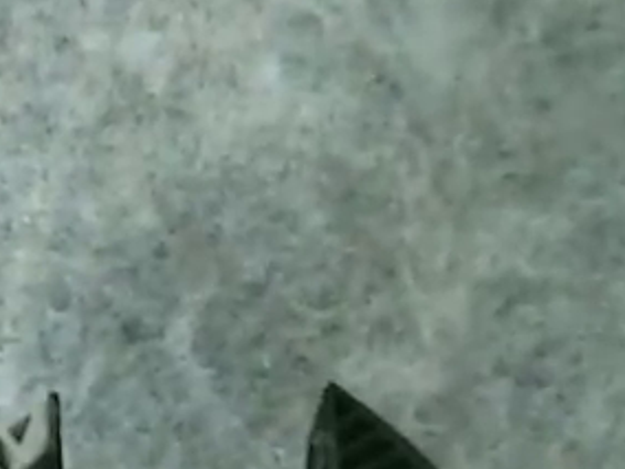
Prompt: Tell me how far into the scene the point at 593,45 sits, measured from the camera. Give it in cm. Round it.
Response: 13 cm

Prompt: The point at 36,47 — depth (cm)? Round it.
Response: 12 cm

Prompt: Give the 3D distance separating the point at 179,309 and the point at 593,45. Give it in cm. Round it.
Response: 6 cm

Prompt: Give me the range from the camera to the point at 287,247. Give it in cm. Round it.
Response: 13 cm

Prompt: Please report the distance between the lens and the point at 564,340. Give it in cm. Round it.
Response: 14 cm

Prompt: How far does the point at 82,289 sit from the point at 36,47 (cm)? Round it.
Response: 3 cm

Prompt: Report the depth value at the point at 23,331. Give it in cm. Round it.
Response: 13 cm

